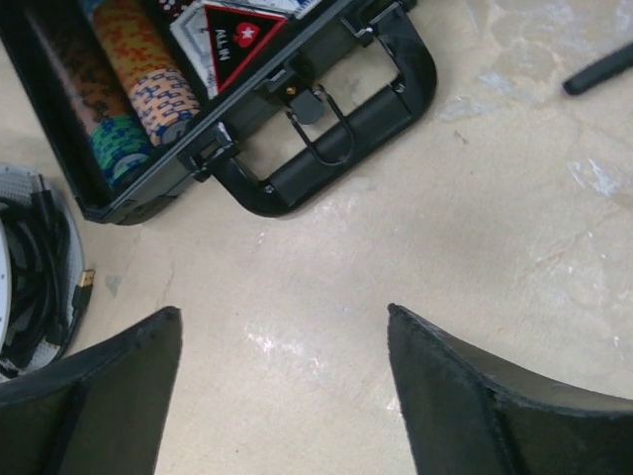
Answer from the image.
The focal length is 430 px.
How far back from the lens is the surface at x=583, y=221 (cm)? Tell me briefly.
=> In this image, the depth of the surface at x=583, y=221 is roughly 22.7 cm.
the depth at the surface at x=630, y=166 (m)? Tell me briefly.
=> Measured from the camera, the surface at x=630, y=166 is 0.220 m away.
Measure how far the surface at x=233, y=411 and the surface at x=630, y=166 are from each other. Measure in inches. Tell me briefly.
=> The estimated distance from the surface at x=630, y=166 to the surface at x=233, y=411 is 10.7 in.
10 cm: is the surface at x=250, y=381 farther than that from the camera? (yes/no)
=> Yes
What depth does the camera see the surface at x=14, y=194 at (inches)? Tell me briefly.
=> The estimated depth of the surface at x=14, y=194 from the camera is 14.3 in.
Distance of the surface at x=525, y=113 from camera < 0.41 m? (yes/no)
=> Yes
